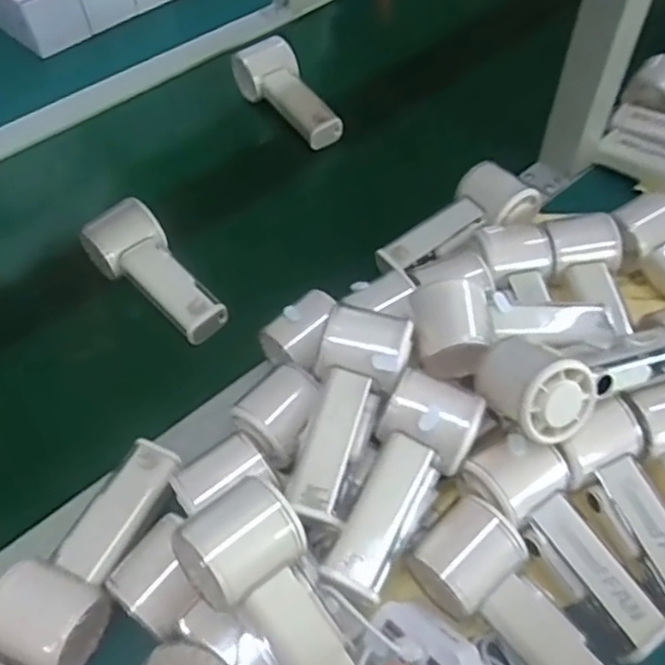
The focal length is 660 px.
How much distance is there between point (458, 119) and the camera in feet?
2.408

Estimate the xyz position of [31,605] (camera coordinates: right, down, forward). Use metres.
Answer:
(-0.177, 0.161, 0.394)

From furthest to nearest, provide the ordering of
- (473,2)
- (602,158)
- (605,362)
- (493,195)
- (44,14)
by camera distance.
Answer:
1. (473,2)
2. (44,14)
3. (602,158)
4. (493,195)
5. (605,362)

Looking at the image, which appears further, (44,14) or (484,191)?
(44,14)

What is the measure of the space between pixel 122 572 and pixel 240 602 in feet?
0.303

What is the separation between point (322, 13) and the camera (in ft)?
3.358

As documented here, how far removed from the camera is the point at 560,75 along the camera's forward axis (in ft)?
2.009

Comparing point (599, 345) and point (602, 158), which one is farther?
point (602, 158)

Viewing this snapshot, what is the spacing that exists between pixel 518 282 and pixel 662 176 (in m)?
0.221

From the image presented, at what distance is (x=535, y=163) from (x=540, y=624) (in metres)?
0.458

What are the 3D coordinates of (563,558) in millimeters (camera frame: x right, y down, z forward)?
(147, 143, 422)

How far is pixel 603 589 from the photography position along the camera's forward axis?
41.2 centimetres

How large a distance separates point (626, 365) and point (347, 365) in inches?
7.47

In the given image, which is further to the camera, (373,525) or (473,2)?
(473,2)

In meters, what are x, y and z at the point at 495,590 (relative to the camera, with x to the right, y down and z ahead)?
(0.100, 0.158, 0.407)

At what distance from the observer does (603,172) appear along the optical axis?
68.8cm

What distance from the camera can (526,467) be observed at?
1.441 feet

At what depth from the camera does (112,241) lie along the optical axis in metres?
0.581

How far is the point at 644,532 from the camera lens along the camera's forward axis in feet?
1.416

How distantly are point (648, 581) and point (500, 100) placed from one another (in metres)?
0.483

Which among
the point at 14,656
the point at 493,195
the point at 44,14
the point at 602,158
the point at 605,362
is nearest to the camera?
the point at 14,656

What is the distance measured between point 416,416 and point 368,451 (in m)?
0.054

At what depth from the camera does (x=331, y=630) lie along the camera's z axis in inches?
14.81
